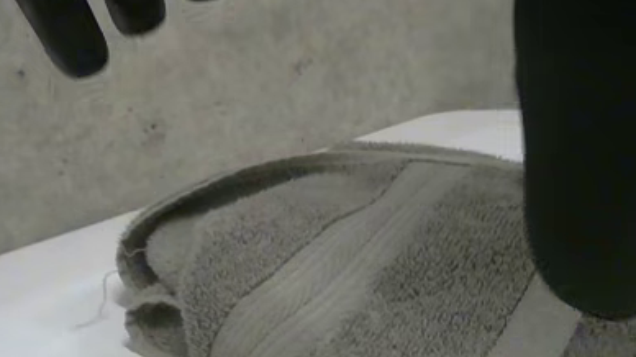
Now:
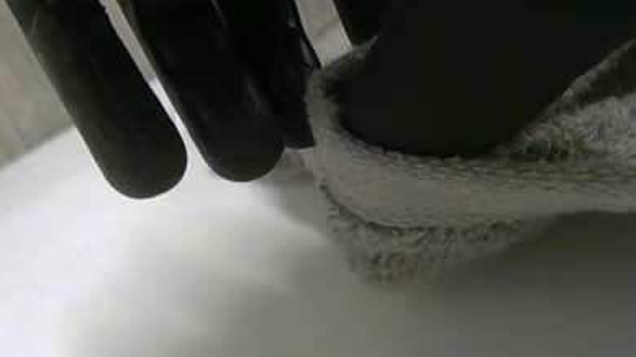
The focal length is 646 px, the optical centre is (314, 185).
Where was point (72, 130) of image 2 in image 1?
[7, 256]
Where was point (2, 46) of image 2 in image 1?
out of view
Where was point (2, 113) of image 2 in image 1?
out of view
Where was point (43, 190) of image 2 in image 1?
out of view
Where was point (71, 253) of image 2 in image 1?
out of view
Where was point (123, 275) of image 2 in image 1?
out of view
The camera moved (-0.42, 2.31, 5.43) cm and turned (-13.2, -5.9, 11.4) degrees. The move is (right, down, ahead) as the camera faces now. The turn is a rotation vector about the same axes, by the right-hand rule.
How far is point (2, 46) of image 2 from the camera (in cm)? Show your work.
Same point in image 1: out of view, so can't triangulate
Estimated depth: about 51.5 cm
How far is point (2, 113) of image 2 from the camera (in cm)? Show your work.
Same point in image 1: out of view, so can't triangulate
Estimated depth: about 52.1 cm
